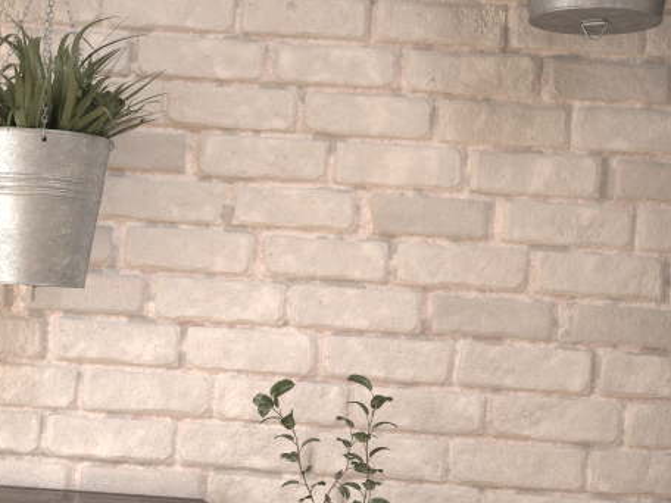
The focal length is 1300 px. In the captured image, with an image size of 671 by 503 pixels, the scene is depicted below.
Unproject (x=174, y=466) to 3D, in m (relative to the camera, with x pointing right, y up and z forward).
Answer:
(-0.24, -0.32, 1.91)

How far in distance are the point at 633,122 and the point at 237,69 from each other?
58cm

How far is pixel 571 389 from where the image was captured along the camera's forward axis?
6.42ft

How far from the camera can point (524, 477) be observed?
1946 mm

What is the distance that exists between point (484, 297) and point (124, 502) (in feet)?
1.99

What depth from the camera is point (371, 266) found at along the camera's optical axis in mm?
1937

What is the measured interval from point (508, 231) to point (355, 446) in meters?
0.39

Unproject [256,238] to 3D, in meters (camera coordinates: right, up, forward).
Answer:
(-0.12, 0.02, 1.93)

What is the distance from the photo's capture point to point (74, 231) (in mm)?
1680

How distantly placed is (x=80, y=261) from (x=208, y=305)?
0.89ft

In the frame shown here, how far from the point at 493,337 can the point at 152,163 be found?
562 millimetres

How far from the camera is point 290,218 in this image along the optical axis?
1930 millimetres

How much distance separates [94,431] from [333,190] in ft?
1.64

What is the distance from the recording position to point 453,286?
1.95 m

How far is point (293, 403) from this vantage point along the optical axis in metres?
1.92

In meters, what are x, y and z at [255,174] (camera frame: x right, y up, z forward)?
(-0.12, 0.11, 1.93)

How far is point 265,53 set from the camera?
1.94 metres

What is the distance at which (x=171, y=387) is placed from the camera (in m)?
1.91
